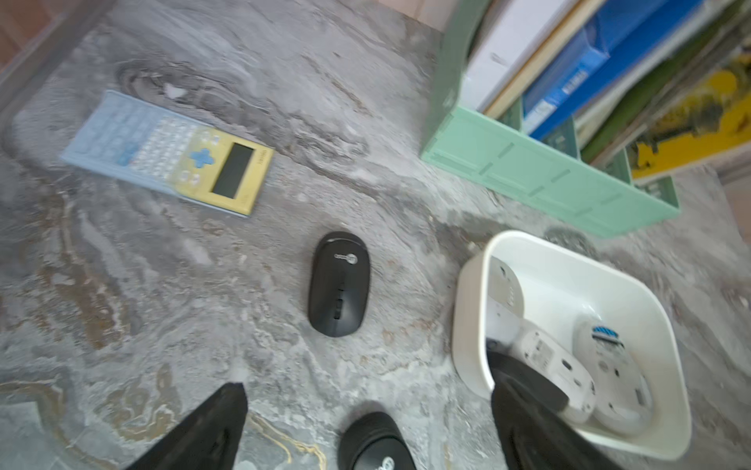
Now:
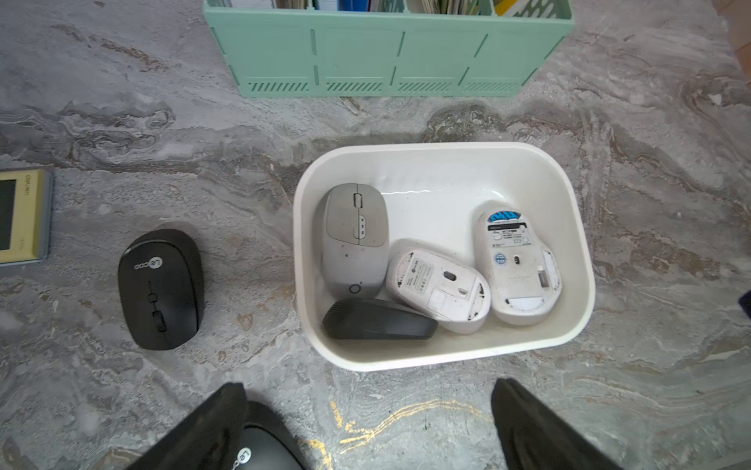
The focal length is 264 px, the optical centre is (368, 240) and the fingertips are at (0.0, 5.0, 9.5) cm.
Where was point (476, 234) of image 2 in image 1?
[578, 336]
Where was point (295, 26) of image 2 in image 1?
[504, 137]
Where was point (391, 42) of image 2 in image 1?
[555, 172]
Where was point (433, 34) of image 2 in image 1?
[586, 179]
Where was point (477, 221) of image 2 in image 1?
[580, 326]
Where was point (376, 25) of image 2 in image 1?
[556, 159]
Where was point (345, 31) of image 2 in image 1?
[532, 153]
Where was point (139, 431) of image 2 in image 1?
[278, 404]
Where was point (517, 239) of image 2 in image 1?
[617, 355]
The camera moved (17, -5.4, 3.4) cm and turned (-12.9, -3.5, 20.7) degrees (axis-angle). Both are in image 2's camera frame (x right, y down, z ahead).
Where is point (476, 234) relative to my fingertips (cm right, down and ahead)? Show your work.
Match in image 1: (578, 336)
Lens distortion: small
Without the rotation = (578, 336) rotated by (12.9, 3.5, -20.7) degrees = (611, 193)
Parallax in x = 611 - 476 = 135 px
Pixels from centre = 611 - 368 = 243 px
Depth = (focal length * move right - pixels from centre * move ahead) / parallax = (264 * 17 - 243 * 3.4) / 135 = (4488 - 826.2) / 135 = 3661.8 / 135 = 27.1 cm
Right of the camera = (x - centre x) * depth / focal length = (476 - 368) * 27.1 / 264 = 11.1 cm
Down from the camera = (y - centre y) * depth / focal length = (234 - 240) * 27.1 / 264 = -0.6 cm
Offset = (right, down, depth) - fingertips = (11.1, -0.6, 27.1) - (0.0, 5.0, 9.5) = (11.1, -5.6, 17.6) cm
Is that point where the fingertips would close? no
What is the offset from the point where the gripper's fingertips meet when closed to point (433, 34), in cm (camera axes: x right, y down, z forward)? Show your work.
Match in image 1: (586, 179)
Lens distortion: small
Without the rotation = (586, 179) rotated by (12.9, 3.5, -20.7) degrees = (590, 14)
Parallax in x = 590 - 433 = 157 px
Pixels from centre = 590 - 368 = 222 px
Depth = (focal length * move right - pixels from centre * move ahead) / parallax = (264 * 17 - 222 * 3.4) / 157 = (4488 - 754.8) / 157 = 3733.2 / 157 = 23.8 cm
Right of the camera: about 5.9 cm
Down from the camera: about -17.4 cm
Offset = (right, down, depth) - fingertips = (5.9, -17.4, 23.8) - (0.0, 5.0, 9.5) = (5.9, -22.4, 14.3) cm
Is that point where the fingertips would close? no
